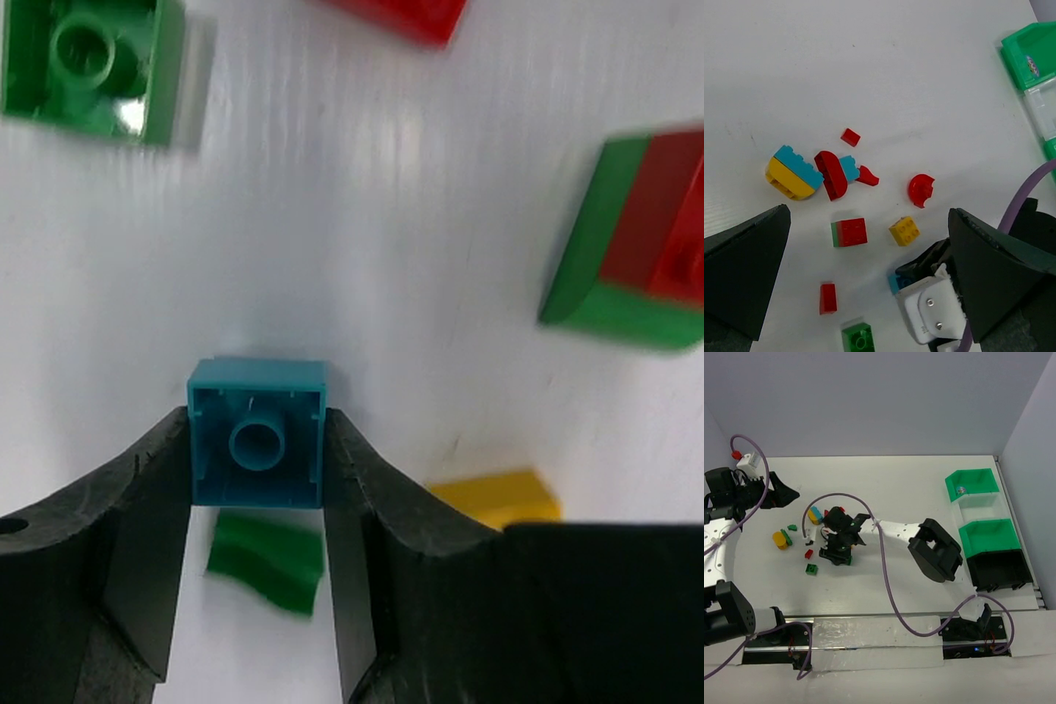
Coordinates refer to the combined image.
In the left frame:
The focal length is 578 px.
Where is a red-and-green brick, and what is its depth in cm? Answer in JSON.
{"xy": [656, 244], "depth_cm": 10.8}
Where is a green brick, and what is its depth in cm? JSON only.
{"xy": [93, 66], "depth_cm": 12.2}
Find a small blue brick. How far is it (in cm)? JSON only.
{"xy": [257, 433], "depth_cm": 14.2}
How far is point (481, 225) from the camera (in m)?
0.141
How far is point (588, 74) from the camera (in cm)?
13.1
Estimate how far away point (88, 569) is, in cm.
6.7
